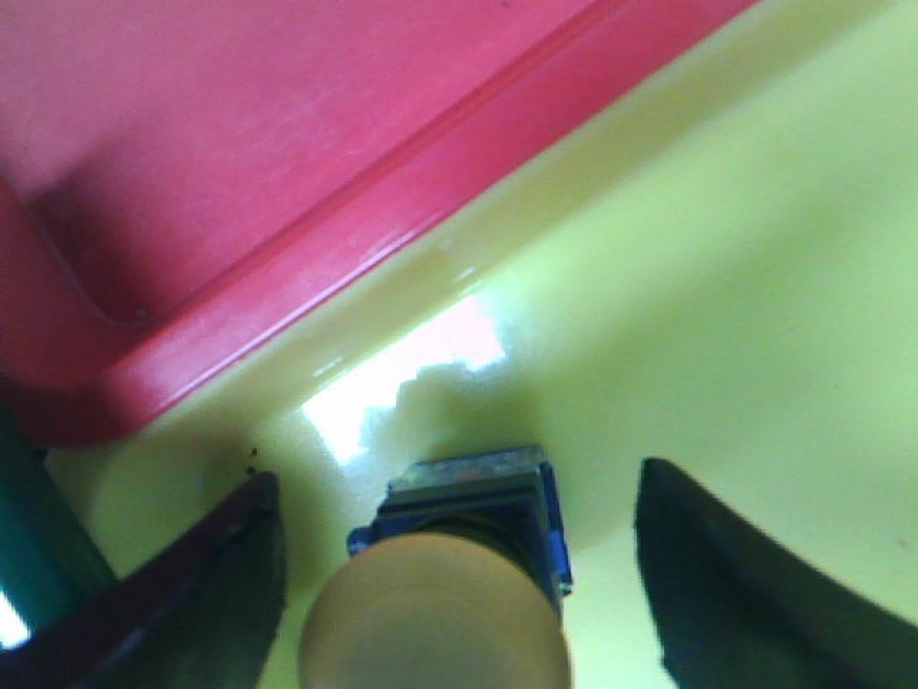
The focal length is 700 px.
The lateral correction needed for the yellow tray at [717, 287] is to the right.
The lateral correction needed for the red tray at [287, 142] is to the left.
Relative to where the jaws point in the wrist view, the red tray at [287, 142] is 5.5 centimeters up.
The side-to-side move that centers the gripper on the yellow button at [435, 610] is 0.5 centimeters to the left.
The TCP, moving up or down in the tool frame to center on the yellow tray at [717, 287], needs to go 2.7 centimeters up.
